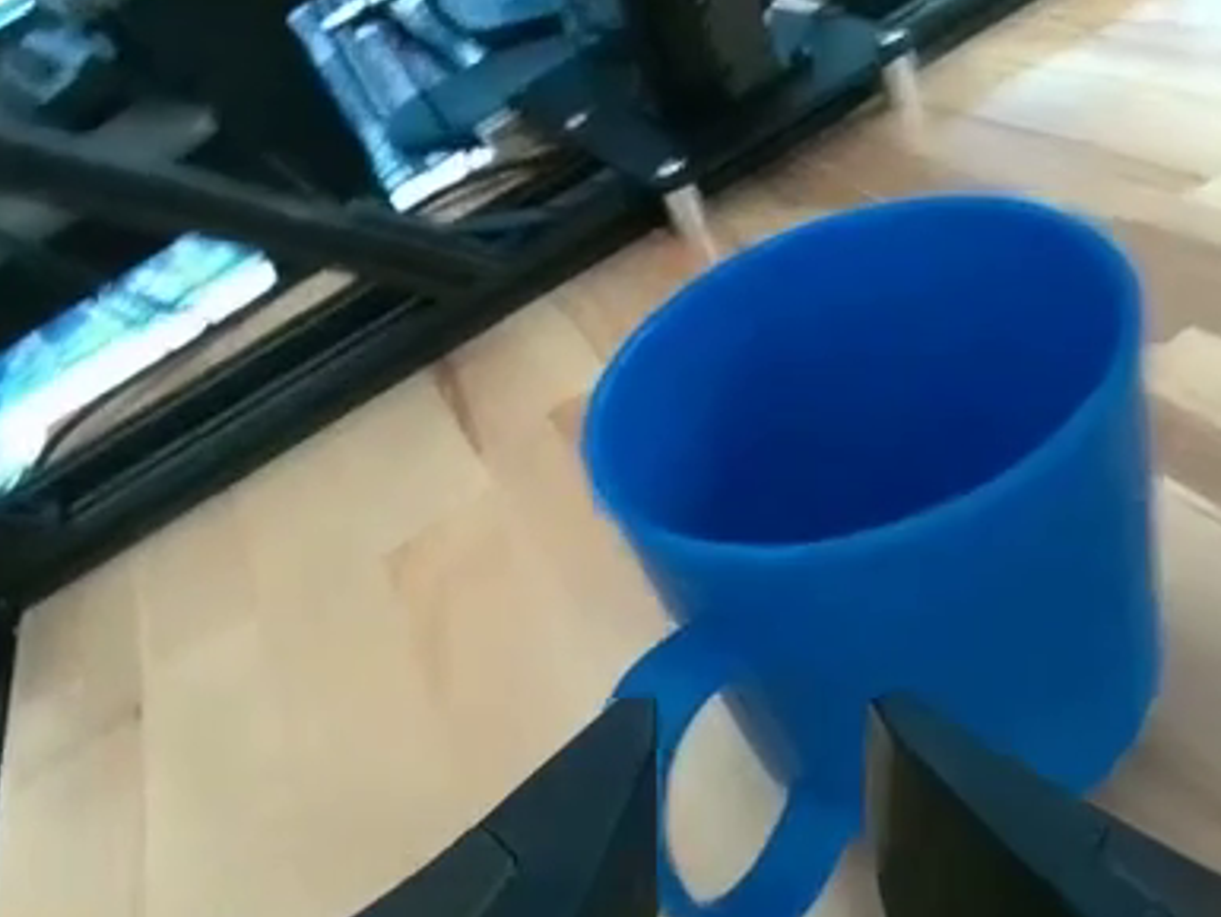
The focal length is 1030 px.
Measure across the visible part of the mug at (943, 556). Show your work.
Physical size: about 7.4 cm
Opposite edges: (663, 598), (1149, 526)
Apparent size = sqrt((1149 - 663)^2 + (598 - 526)^2) = 491 px
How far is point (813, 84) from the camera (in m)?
0.42
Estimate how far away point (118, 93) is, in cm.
70.3
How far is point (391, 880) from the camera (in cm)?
24.5
